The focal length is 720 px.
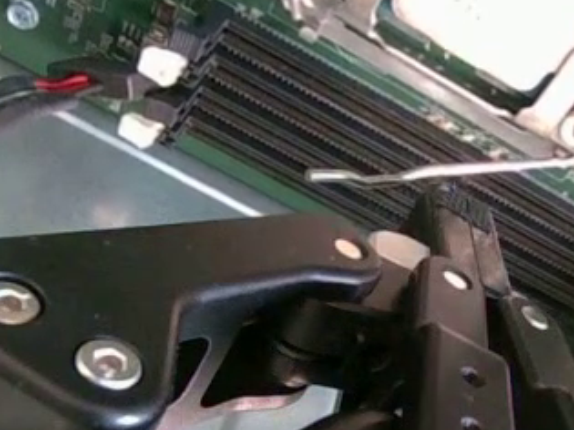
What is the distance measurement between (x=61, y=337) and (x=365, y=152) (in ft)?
0.416

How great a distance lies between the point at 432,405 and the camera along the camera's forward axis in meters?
0.082

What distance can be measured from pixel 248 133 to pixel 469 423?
13.2 cm

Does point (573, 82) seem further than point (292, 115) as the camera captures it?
No

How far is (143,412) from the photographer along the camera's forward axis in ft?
0.238

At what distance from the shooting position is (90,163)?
7.86 inches

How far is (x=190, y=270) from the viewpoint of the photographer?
9.6cm

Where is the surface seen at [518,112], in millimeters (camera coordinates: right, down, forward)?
(55, -25, 168)

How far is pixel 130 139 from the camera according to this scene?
0.622 feet

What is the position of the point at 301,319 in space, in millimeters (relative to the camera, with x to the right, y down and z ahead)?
(2, 16, 109)

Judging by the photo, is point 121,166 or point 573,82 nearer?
point 573,82

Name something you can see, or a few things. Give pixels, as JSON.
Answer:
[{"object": "thin wire locking lever", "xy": [445, 172]}]

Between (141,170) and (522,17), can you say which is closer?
(522,17)

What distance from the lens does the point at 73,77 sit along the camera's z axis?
0.585 ft

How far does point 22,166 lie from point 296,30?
0.248 feet

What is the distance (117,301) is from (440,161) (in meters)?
0.122

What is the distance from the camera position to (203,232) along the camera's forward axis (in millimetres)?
106

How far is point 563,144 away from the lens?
17.1cm
